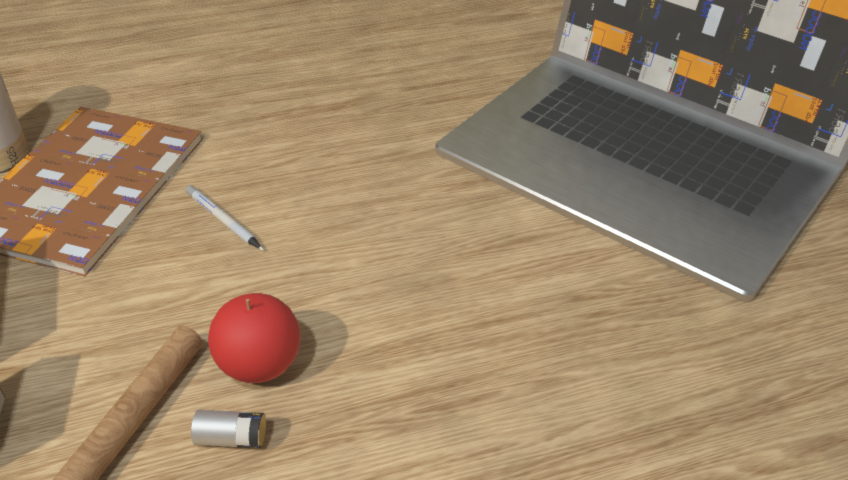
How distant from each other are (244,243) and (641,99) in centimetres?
47.5

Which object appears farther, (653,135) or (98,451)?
(653,135)

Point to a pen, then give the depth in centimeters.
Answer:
(223, 216), 82.8 centimeters

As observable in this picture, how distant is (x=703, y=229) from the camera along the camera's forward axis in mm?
815

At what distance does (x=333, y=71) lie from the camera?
103.9 cm

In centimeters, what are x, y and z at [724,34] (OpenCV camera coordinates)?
(31.9, -21.8, 91.4)

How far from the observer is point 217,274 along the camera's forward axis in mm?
783

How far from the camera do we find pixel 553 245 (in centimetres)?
81.5

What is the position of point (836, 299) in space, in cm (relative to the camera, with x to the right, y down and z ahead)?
(36.6, 5.3, 76.5)

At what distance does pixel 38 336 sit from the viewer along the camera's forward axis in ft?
2.38

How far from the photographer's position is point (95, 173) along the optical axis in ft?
2.86

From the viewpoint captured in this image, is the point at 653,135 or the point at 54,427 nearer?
the point at 54,427

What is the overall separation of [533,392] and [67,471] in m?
0.35

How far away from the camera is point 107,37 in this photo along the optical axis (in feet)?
3.59

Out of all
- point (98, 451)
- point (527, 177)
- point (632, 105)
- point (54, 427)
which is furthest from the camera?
point (632, 105)

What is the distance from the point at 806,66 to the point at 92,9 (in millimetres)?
883

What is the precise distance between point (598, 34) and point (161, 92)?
51.2cm

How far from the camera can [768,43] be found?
0.89 meters

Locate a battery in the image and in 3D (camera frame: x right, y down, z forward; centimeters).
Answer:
(228, 428), at (-14.3, 13.8, 63.2)
